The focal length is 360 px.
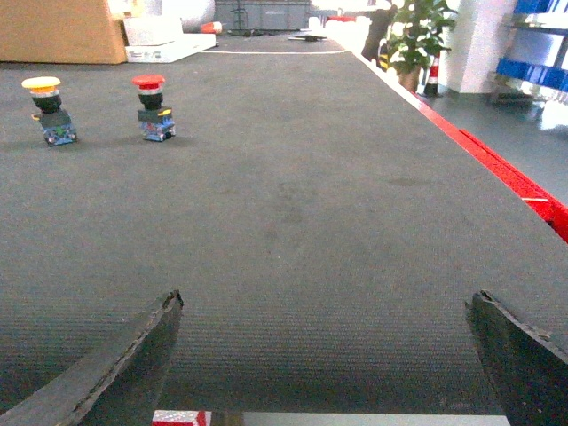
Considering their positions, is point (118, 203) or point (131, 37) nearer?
point (118, 203)

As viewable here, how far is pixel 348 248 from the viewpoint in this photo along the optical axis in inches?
10.90

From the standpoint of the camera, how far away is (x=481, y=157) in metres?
0.46

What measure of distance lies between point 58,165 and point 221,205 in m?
0.22

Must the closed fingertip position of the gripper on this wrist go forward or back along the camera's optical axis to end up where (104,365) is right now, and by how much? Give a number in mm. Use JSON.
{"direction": "back", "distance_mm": 31}

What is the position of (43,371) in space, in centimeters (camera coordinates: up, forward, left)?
(-8.9, 20.9, 14.5)

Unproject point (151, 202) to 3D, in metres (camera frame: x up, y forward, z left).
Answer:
(0.017, 0.335, 0.131)

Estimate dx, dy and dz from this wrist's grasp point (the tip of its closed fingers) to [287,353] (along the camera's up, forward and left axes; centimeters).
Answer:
(-5.6, 11.1, 1.1)

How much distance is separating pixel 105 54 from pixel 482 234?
118.3cm

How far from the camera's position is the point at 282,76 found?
0.93 meters

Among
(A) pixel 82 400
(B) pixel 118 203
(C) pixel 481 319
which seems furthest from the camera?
(B) pixel 118 203

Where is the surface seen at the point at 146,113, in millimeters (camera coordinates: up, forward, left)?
(140, 460, 186)

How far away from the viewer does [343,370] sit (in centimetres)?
21.1

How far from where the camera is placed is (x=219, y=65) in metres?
1.11

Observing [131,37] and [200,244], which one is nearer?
[200,244]

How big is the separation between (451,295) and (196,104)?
23.02 inches

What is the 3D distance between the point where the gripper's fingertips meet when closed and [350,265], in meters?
0.16

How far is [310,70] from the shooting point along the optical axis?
1017 millimetres

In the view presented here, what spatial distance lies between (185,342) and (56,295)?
3.91 inches

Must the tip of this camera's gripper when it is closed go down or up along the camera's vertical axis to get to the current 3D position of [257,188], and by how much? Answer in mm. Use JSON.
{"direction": "up", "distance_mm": 56}

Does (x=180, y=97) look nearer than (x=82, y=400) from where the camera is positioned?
No

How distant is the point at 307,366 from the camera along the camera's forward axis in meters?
0.21

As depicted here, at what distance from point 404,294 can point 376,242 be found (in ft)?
0.18

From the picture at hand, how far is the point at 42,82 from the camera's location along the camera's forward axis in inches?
16.65

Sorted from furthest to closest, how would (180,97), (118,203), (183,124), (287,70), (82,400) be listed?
(287,70) > (180,97) > (183,124) > (118,203) > (82,400)

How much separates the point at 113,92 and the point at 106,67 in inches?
14.62

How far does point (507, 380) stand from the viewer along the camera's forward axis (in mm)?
86
